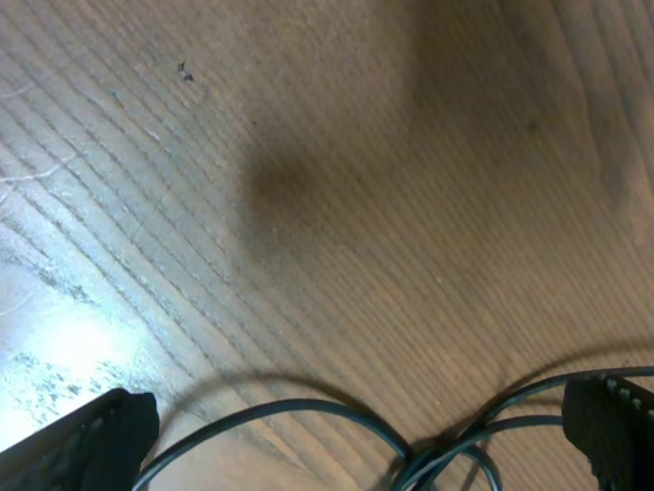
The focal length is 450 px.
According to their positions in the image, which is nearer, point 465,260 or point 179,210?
point 179,210

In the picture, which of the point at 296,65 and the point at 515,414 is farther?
the point at 515,414

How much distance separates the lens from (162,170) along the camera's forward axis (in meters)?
0.156

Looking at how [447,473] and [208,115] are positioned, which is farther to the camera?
[447,473]

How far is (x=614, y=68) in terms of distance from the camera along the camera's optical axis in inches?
6.77

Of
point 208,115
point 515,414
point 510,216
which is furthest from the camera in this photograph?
point 515,414

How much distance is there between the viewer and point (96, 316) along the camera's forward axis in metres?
0.165

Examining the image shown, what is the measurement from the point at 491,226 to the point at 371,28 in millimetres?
89

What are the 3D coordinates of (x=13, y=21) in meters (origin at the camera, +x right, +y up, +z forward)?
(-0.092, 0.066, 0.140)

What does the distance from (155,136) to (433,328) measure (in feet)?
0.422

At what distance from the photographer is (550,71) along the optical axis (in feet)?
0.553

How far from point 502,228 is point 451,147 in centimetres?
4.1

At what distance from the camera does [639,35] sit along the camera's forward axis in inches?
6.71

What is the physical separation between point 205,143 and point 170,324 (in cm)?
6.7

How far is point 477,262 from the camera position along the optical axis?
183mm

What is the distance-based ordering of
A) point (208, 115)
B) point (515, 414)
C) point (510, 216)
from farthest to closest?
point (515, 414) > point (510, 216) > point (208, 115)

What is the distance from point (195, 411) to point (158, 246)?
2.65 inches

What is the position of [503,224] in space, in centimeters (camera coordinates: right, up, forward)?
(7.4, 0.9, 18.1)

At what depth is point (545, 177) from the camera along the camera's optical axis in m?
0.179

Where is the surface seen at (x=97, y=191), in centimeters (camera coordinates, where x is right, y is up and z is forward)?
(-7.6, 1.8, 15.5)

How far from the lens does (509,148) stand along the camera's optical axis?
174 mm

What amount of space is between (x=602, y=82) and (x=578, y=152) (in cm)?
2.9

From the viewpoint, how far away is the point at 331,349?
0.182 meters
